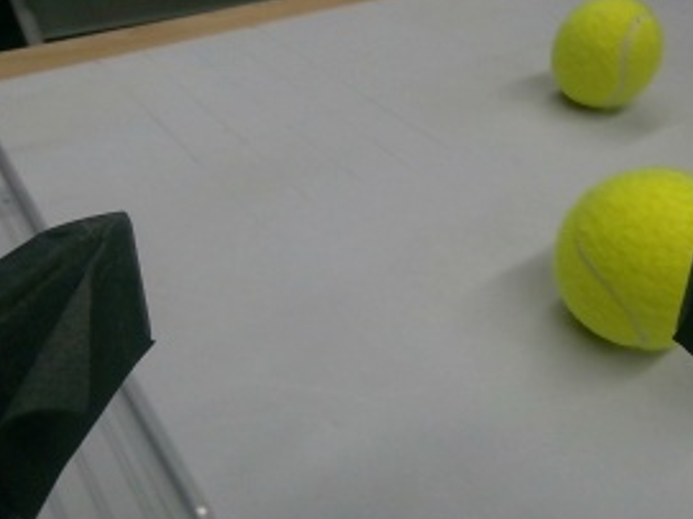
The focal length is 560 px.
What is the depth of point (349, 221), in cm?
26.5
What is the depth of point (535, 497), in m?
0.169
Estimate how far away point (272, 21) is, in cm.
46.7
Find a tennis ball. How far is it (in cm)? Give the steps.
Position in the image: (630, 226)
Edges: (596, 330), (672, 168)
Apparent span = √((672 − 596)² + (330 − 168)²) = 179 px
Actual span ≈ 6.5 cm
Depth = focal length × actual span ÷ apparent span = 560 × 6.5 ÷ 179 = 20.3 cm
